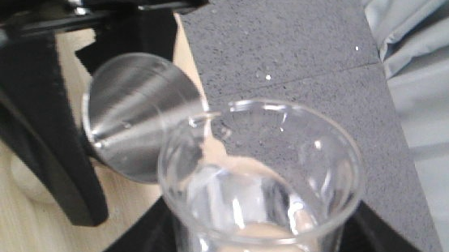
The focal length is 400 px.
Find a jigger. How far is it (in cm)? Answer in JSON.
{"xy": [139, 95], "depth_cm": 13.8}
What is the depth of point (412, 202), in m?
0.544
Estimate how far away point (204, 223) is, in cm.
14.1
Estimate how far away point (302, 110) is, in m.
0.119
